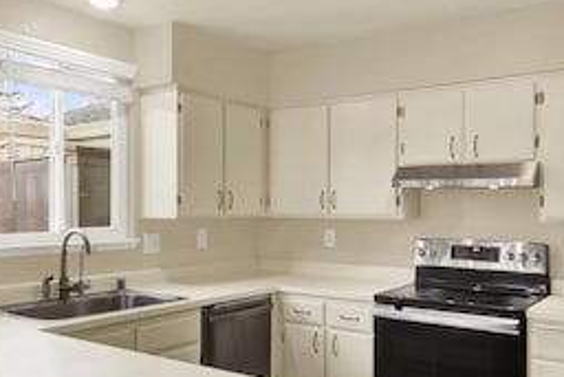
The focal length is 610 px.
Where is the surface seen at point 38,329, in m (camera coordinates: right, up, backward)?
(-0.94, -0.55, -2.30)

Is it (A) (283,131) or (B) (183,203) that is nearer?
(B) (183,203)

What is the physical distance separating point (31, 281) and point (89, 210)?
1.88 ft

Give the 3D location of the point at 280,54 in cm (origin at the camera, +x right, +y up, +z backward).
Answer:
(-1, 93, -429)

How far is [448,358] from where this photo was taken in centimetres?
299

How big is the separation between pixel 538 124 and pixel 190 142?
191 cm

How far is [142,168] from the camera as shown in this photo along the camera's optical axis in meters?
3.65

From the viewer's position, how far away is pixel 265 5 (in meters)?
3.28

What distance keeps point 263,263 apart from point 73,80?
1958 millimetres

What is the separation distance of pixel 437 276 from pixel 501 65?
49.8 inches

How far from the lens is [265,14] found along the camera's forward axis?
11.2ft

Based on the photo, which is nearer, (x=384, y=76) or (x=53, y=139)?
(x=53, y=139)

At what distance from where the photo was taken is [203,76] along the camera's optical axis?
3.73 meters

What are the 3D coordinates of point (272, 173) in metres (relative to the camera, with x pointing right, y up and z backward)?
(-0.07, 0.10, -4.21)

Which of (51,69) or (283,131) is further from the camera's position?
(283,131)

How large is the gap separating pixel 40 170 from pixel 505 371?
254 cm

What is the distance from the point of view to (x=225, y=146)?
386 cm

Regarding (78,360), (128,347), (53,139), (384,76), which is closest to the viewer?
(78,360)

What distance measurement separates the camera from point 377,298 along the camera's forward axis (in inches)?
129

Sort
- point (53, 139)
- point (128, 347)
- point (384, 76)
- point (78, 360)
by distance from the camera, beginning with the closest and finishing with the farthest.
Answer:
point (78, 360) < point (128, 347) < point (53, 139) < point (384, 76)

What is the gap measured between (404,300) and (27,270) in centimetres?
192

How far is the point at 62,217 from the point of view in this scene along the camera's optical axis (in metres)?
3.27

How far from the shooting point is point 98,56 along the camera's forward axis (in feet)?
11.1
